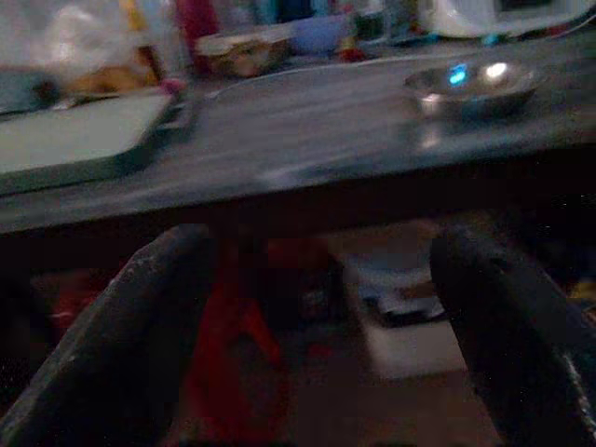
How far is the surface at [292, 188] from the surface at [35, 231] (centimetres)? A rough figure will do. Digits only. 23
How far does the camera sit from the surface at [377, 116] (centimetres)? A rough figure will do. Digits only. 40
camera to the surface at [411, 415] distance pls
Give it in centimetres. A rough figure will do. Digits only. 83
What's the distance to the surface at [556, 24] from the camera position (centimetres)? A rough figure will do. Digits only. 61
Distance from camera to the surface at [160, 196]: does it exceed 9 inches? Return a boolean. True
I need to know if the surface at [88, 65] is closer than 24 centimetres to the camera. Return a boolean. False
